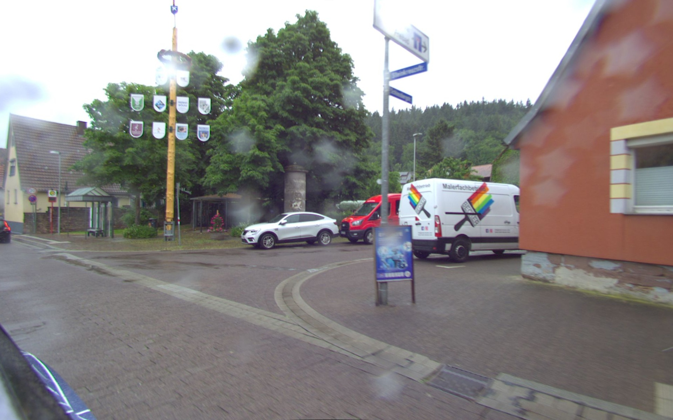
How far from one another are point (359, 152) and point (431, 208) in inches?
728

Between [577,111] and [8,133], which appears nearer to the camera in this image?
[577,111]

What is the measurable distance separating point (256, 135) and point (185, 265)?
1024cm

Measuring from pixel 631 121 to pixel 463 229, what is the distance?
5.19 m

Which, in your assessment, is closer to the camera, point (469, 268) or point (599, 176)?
point (599, 176)

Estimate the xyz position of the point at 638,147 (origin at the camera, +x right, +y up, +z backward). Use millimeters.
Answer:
(5005, 977, -5699)

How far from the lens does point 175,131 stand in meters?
18.8

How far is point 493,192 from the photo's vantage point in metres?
11.1

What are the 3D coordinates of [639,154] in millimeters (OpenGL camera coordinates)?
(5064, 860, -5744)

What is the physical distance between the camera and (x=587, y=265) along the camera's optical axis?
6.23 m

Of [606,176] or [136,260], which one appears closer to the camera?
[606,176]

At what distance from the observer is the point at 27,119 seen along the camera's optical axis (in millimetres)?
32854

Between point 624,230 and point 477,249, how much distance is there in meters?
4.96

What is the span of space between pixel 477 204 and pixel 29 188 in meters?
33.8

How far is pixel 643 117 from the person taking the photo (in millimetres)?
5478

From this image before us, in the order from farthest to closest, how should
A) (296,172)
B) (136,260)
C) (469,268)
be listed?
(296,172) → (136,260) → (469,268)

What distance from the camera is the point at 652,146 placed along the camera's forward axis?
5.42m

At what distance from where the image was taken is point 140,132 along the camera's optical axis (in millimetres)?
18359

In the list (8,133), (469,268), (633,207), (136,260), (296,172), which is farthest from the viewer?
(8,133)

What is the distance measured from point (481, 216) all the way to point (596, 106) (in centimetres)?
499

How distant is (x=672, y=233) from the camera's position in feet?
17.0

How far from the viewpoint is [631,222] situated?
5.62 meters

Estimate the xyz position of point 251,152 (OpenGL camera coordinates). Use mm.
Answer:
(-4209, 2868, -18329)
